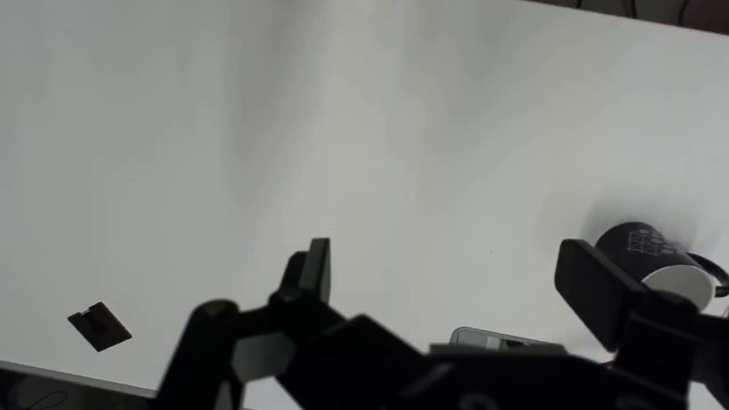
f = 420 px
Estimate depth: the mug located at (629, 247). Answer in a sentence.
The depth at the mug located at (629, 247) is 49.6 cm.
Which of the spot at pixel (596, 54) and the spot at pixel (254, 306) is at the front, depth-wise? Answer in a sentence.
Weighing the spot at pixel (596, 54) against the spot at pixel (254, 306) for camera distance, the nearer is the spot at pixel (596, 54).
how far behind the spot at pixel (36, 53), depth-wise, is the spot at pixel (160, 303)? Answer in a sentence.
From the camera, the spot at pixel (160, 303) is more distant than the spot at pixel (36, 53) by 14.1 cm.
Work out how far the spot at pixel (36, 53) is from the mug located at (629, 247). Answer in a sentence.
As the crow flies, the spot at pixel (36, 53) to the mug located at (629, 247) is 75.1 cm.
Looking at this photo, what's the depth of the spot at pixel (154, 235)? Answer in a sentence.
In camera coordinates, the spot at pixel (154, 235) has a depth of 60.0 cm.
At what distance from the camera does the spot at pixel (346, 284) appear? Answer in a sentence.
Seen from the camera, the spot at pixel (346, 284) lies at a depth of 60.4 cm.
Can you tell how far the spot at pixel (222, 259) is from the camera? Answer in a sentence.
The spot at pixel (222, 259) is at a depth of 60.6 cm.
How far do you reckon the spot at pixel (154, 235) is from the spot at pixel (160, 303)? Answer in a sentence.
Going straight from the spot at pixel (154, 235) to the spot at pixel (160, 303) covers 12.1 cm.
